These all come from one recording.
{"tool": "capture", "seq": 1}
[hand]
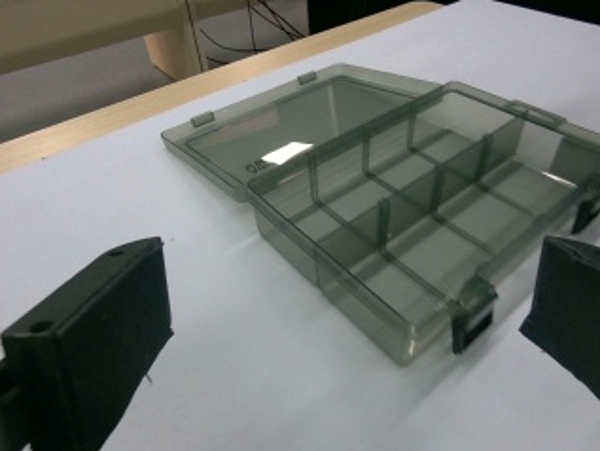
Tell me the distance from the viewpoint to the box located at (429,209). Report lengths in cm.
26.3

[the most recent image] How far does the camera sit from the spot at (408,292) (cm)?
22.7

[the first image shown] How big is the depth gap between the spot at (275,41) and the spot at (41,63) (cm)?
72.6

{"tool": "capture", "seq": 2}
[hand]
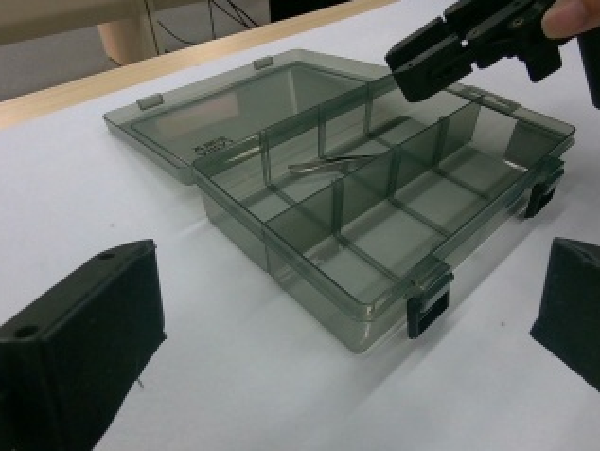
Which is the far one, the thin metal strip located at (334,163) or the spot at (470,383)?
thin metal strip located at (334,163)

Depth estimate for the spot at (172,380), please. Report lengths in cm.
18.1

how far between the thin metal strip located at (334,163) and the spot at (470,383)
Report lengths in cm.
16.9

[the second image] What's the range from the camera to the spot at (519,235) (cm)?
24.3

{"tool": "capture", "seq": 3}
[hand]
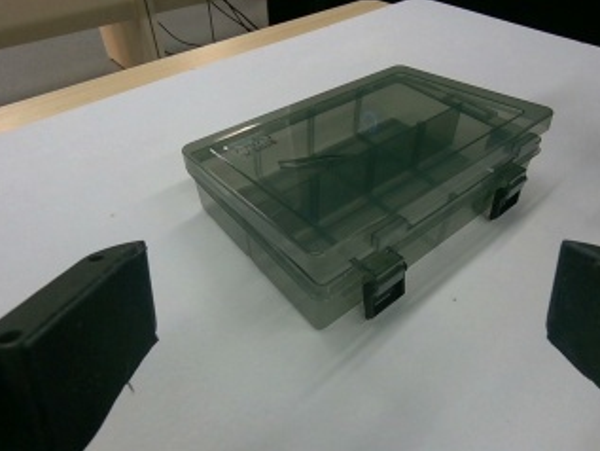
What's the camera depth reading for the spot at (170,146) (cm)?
36.1

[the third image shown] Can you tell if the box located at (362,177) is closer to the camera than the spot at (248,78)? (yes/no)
Yes.

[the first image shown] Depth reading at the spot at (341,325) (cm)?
21.8

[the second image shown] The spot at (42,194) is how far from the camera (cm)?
27.2

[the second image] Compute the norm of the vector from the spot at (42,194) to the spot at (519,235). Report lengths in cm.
30.4

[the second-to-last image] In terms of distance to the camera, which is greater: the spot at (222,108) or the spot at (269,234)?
spot at (222,108)

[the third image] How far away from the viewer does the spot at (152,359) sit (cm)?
21.7

